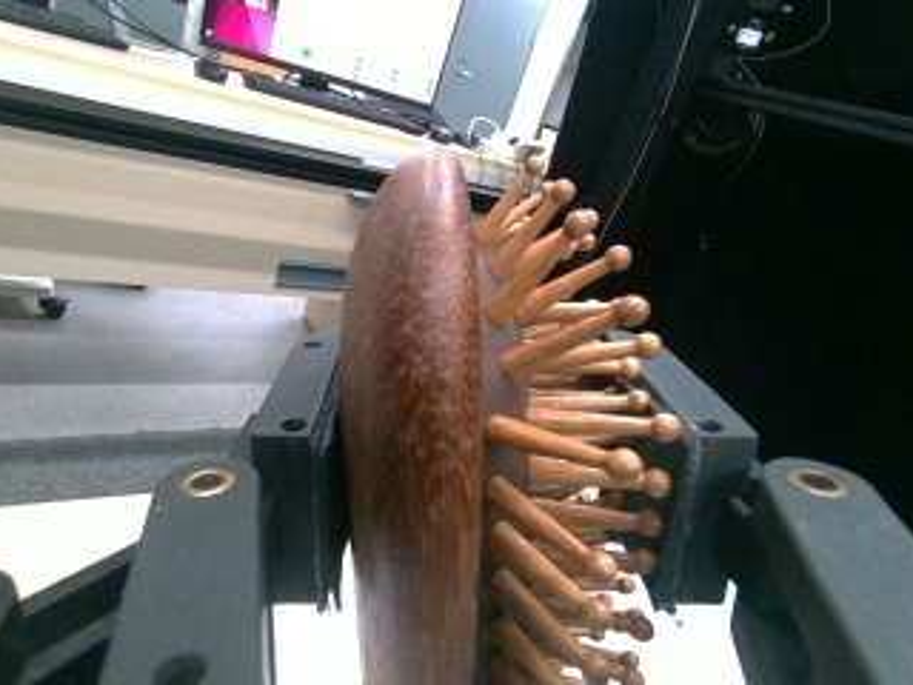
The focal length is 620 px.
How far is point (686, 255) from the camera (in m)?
1.38
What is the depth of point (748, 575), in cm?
7.3
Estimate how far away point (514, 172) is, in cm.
152.0
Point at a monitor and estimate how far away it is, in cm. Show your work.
Location: (366, 47)
Edges: (226, 52), (446, 52)
Apparent size = 446 − 226 = 220 px
True size ≈ 56.0 cm
Distance from the camera = focal length × true size / apparent size = 620 × 56.0 / 220 = 157.8 cm
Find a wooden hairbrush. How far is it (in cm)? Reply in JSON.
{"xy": [514, 526], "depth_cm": 8.4}
